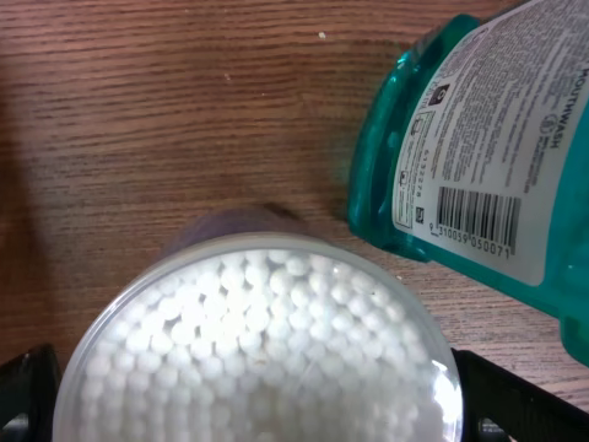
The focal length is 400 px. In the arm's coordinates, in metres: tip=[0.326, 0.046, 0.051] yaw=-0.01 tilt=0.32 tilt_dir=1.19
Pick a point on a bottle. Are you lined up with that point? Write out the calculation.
Bottle: at (502, 188)
Where the gripper would land: (259, 366)
Offset right in the image ~ 0.040 m
Offset up in the image ~ 0.043 m
Image right, in the arm's axes = (cos(yaw), sin(yaw)) = (cos(-0.01), sin(-0.01)) = (1.000, -0.010)
Image up, in the arm's axes = (-sin(yaw), cos(yaw)) = (0.010, 1.000)
Move = offset right * image right + offset up * image up = 0.040 * (1.000, -0.010) + 0.043 * (0.010, 1.000) = (0.040, 0.043) m
New position = tip + move = (0.326, 0.046) + (0.040, 0.043) = (0.366, 0.089) m
Length of the move = sqrt(0.040**2 + 0.043**2) = 0.059 m
Lined up (within 0.02 m)? 0.059 >= 0.02, so no
